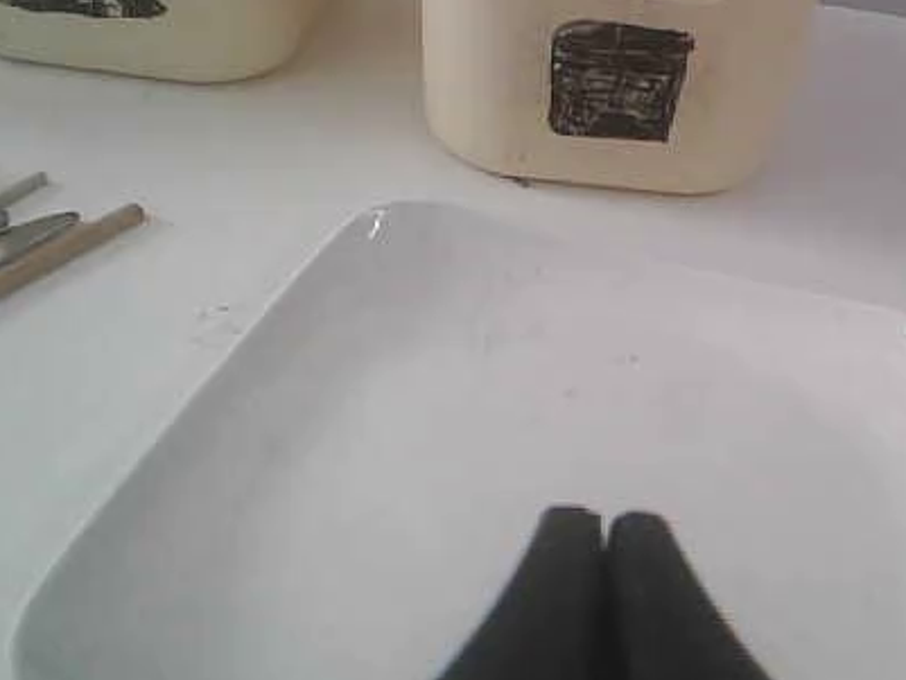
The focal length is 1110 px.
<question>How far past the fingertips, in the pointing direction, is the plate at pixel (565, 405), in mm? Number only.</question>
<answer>235</answer>
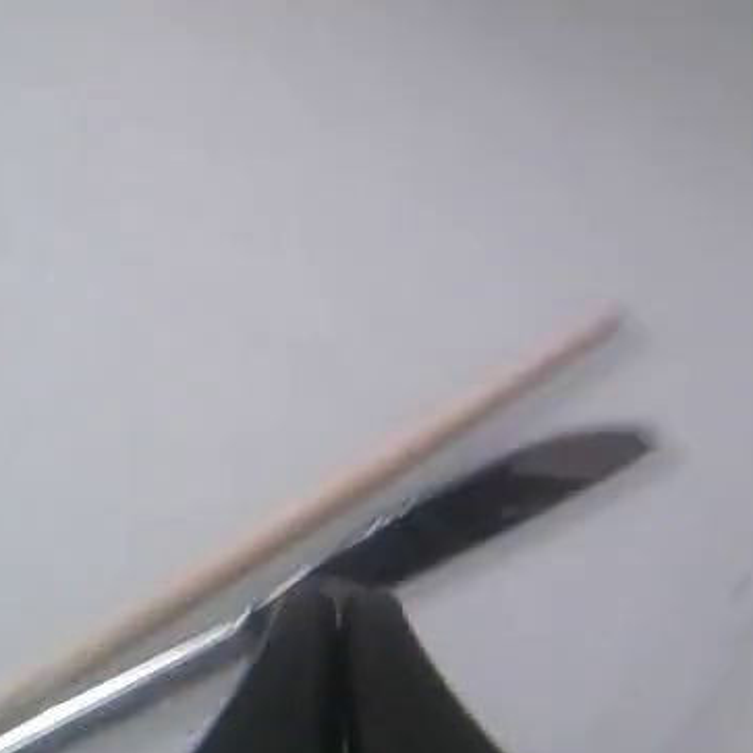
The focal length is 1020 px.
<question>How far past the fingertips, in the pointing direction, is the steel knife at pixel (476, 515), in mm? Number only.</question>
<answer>125</answer>
